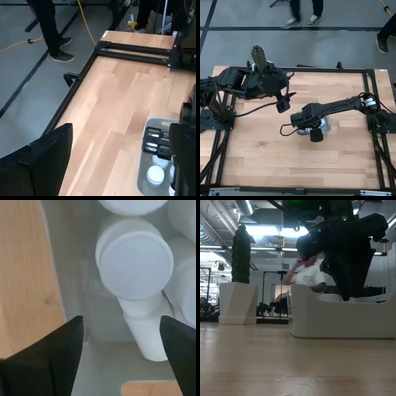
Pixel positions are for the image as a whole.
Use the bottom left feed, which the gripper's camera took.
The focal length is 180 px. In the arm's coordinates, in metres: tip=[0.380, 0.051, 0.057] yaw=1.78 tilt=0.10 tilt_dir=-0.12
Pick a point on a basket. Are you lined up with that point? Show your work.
Basket: pixel (71, 281)
Going straight down, the gripper lands at: (116, 286)
Gap right in the picture ≈ -0.042 m
Gap up in the picture ≈ 0.006 m
Picture right, in the arm's axes = (cos(yaw), sin(yaw)) = (cos(1.78), sin(1.78)) = (-0.208, 0.978)
Picture up, in the arm's axes = (-sin(yaw), cos(yaw)) = (-0.978, -0.208)
Move = gap right · picture right + gap up · picture up = -0.042 · (-0.208, 0.978) + 0.006 · (-0.978, -0.208) = (0.003, -0.042) m
New position = tip + move = (0.380, 0.051) + (0.003, -0.042) = (0.383, 0.009) m
Distance to move = √(0.003² + (-0.042)²) = 0.042 m
Lined up (within 0.02 m)? 0.042 ≥ 0.02, so no
